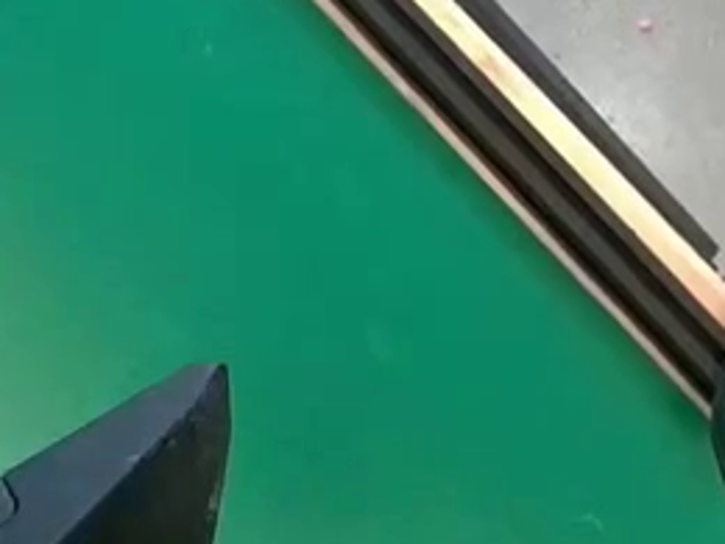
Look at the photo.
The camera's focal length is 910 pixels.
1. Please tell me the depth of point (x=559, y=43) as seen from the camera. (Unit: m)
around 1.340 m
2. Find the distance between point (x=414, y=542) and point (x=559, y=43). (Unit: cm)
around 112.4 cm
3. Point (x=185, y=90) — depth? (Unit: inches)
around 14.7 in
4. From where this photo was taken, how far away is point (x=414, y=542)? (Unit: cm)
around 34.3 cm
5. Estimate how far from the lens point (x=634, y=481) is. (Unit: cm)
around 35.6 cm
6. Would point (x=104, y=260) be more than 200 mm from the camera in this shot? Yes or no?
yes
